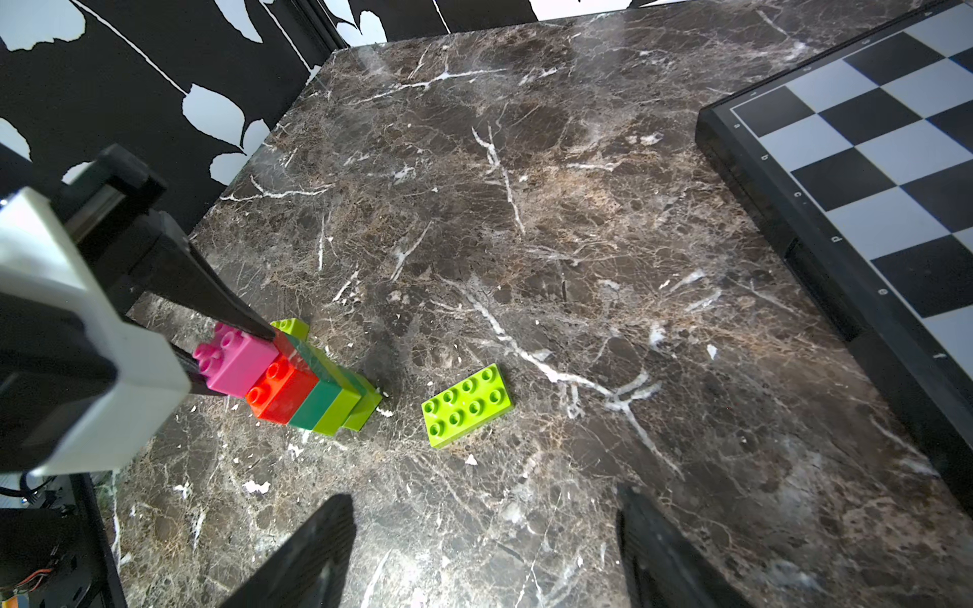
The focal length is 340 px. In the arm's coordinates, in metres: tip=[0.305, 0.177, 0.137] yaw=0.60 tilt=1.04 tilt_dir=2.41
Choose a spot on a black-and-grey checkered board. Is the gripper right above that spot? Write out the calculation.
Black-and-grey checkered board: at (866, 127)
Going straight down, the gripper lands at: (565, 518)
Offset right in the image ≈ 0.197 m
Offset up in the image ≈ 0.182 m
Image right, in the arm's axes = (cos(yaw), sin(yaw)) = (cos(0.60), sin(0.60)) = (0.825, 0.565)
Image up, in the arm's axes = (-sin(yaw), cos(yaw)) = (-0.565, 0.825)
Move = offset right × image right + offset up × image up = 0.197 × (0.825, 0.565) + 0.182 × (-0.565, 0.825) = (0.060, 0.261) m
Target = tip + move = (0.305, 0.177) + (0.060, 0.261) = (0.365, 0.438) m
Length of the move = √(0.060² + 0.261²) = 0.268 m
Lined up (within 0.02 m)? 0.268 ≥ 0.02, so no
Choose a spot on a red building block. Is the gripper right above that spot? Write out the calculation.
Red building block: at (275, 397)
Going straight down, the gripper lands at: (565, 518)
Offset right in the image ≈ -0.142 m
Offset up in the image ≈ 0.053 m
Image right, in the arm's axes = (cos(yaw), sin(yaw)) = (cos(0.60), sin(0.60)) = (0.825, 0.565)
Image up, in the arm's axes = (-sin(yaw), cos(yaw)) = (-0.565, 0.825)
Move = offset right × image right + offset up × image up = -0.142 × (0.825, 0.565) + 0.053 × (-0.565, 0.825) = (-0.147, -0.037) m
Target = tip + move = (0.305, 0.177) + (-0.147, -0.037) = (0.158, 0.140) m
Length of the move = √((-0.147)² + (-0.037)²) = 0.152 m
Lined up (within 0.02 m)? 0.152 ≥ 0.02, so no
